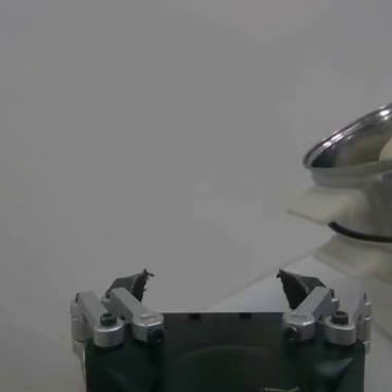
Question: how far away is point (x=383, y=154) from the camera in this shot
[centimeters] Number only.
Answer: 42.5

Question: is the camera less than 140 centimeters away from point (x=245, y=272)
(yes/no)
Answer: yes

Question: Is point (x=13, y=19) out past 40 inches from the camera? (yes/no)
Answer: no

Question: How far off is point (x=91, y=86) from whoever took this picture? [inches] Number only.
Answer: 23.2

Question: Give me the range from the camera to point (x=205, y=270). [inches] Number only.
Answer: 26.5

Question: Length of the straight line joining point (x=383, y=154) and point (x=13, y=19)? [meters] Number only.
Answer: 0.586

